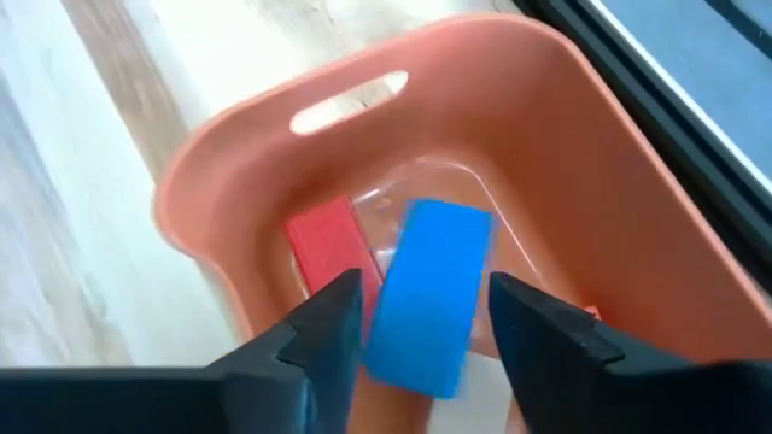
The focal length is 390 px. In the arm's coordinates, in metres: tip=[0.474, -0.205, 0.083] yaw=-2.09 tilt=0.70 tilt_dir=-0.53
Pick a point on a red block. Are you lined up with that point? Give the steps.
Red block: pixel (325, 246)
Spot straight below the gripper: (412, 313)
Offset right in the picture ~ -0.038 m
Offset up in the picture ~ 0.023 m
Picture right, in the arm's axes = (cos(yaw), sin(yaw)) = (cos(-2.09), sin(-2.09)) = (-0.496, -0.868)
Picture up, in the arm's axes = (-sin(yaw), cos(yaw)) = (0.868, -0.496)
Move = offset right * picture right + offset up * picture up = -0.038 * (-0.496, -0.868) + 0.023 * (0.868, -0.496) = (0.039, 0.022) m
Target = tip + move = (0.474, -0.205) + (0.039, 0.022) = (0.513, -0.183) m
Length of the move = sqrt(0.039**2 + 0.022**2) = 0.045 m
Lined up (within 0.02 m)? 0.045 >= 0.02, so no
